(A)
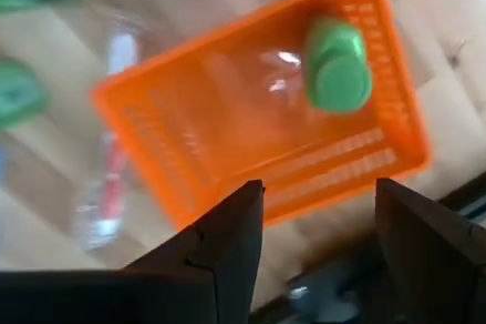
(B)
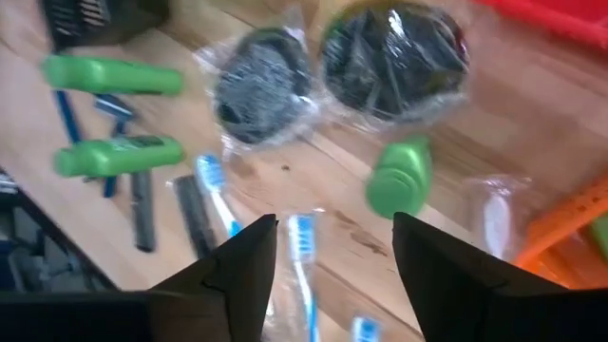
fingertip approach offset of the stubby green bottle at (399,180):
20 mm
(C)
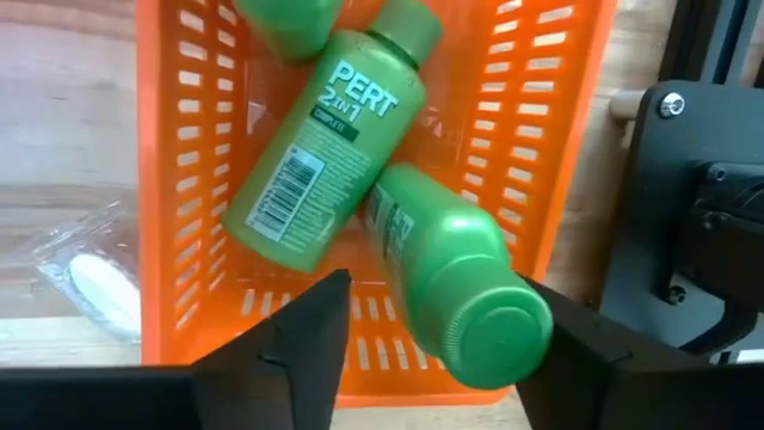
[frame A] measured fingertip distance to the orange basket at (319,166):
131 mm
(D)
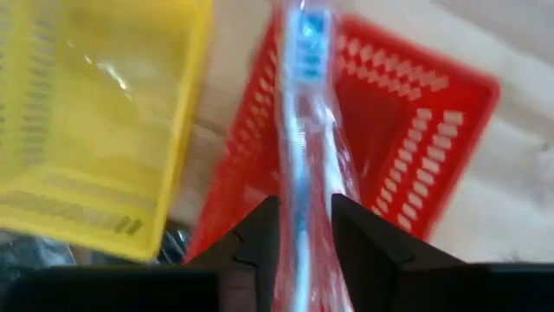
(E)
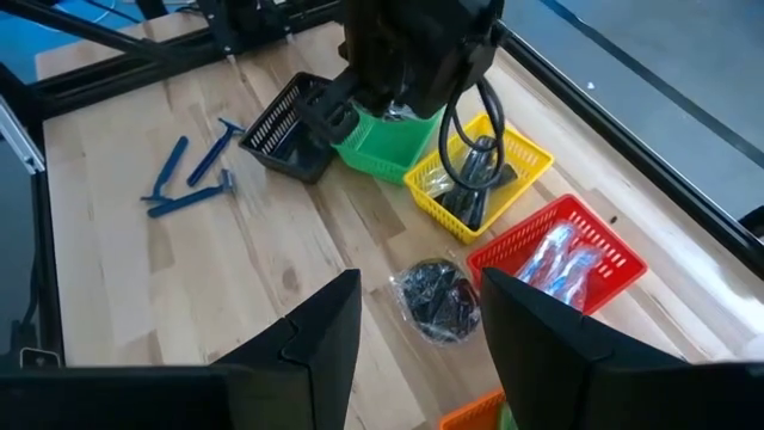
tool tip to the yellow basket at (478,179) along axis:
379 mm
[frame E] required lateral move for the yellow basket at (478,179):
Right
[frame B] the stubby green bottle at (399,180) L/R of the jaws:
Right
